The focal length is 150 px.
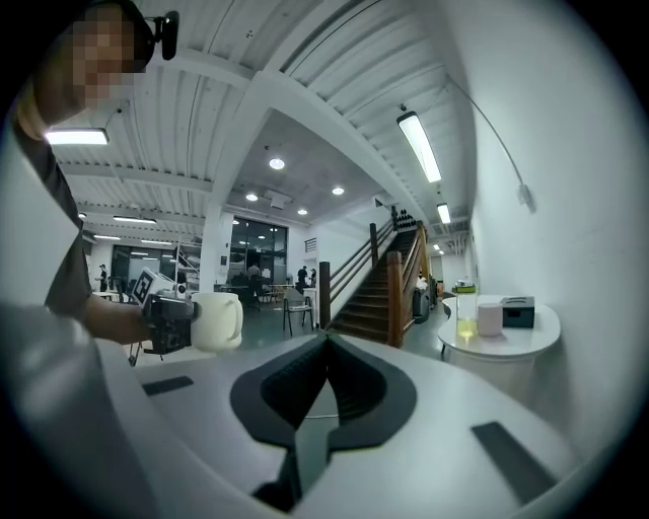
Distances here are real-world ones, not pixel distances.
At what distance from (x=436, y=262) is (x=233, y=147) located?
21.940 ft

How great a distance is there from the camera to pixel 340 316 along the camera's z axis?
2995 mm

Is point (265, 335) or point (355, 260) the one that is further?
point (355, 260)

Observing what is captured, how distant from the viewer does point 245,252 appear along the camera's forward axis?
6489mm

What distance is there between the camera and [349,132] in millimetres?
1340

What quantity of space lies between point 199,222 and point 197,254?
5.454 feet

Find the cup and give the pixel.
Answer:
(215,321)

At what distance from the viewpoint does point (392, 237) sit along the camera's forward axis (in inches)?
219.63

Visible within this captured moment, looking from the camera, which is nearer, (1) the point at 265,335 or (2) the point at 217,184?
(2) the point at 217,184

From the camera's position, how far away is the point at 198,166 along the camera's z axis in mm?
1775

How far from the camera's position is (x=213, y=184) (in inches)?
81.96

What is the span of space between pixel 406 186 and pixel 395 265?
5.565ft

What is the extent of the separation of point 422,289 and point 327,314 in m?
2.044

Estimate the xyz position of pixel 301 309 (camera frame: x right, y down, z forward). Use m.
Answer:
(-0.453, 0.933, 2.707)

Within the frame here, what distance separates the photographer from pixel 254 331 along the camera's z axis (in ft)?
8.540

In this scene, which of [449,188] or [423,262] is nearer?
[449,188]

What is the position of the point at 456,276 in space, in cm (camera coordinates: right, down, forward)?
(498.1, 66.9, 481.6)

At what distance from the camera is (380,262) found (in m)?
4.480
